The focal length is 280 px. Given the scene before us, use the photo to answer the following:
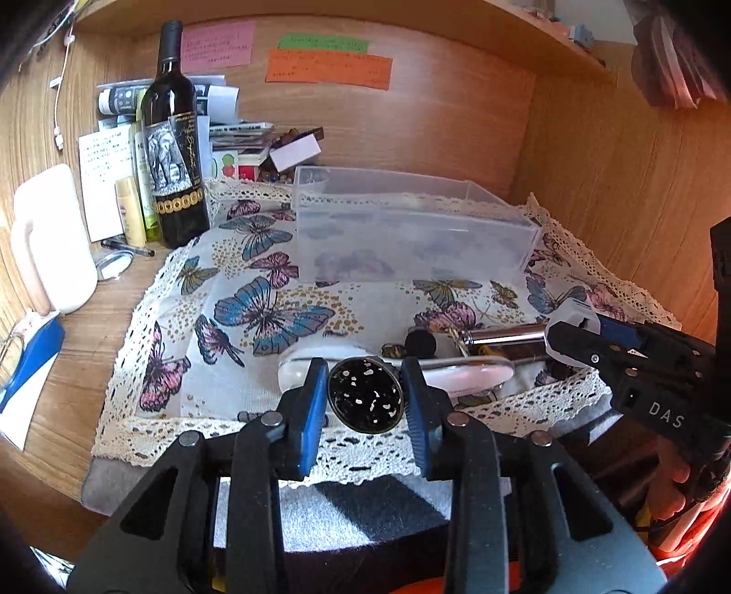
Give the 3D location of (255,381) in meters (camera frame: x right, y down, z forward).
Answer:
(-0.069, 0.054, 0.161)

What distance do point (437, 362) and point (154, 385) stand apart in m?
0.184

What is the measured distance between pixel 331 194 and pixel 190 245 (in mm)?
209

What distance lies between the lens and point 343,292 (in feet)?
0.799

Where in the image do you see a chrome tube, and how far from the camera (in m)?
(507,336), 0.207 m

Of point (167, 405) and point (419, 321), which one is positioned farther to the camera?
point (419, 321)

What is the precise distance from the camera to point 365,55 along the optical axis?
33.8 centimetres

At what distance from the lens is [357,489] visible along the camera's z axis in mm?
116

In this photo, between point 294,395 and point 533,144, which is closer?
point 294,395

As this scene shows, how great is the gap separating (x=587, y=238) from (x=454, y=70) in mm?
379

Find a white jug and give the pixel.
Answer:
(50, 241)

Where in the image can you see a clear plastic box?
(406, 233)

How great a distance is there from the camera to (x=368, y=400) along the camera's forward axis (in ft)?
0.341

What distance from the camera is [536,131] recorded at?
427 mm

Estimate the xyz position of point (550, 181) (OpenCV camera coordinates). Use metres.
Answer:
(0.356, -0.220, 0.423)

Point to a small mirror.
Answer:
(112, 266)

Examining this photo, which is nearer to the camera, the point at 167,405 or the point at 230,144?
the point at 167,405

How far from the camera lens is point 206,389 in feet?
0.481

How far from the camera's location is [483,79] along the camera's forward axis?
38.3 centimetres

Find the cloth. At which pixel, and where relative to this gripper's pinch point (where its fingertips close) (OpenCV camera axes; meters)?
(256, 292), offset (-0.094, -0.037, 0.099)

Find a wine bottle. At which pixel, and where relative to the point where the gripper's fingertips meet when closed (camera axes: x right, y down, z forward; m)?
(173, 151), offset (-0.207, -0.190, 0.090)

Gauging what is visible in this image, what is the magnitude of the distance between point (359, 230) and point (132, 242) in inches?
12.37

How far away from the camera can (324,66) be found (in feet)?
1.115
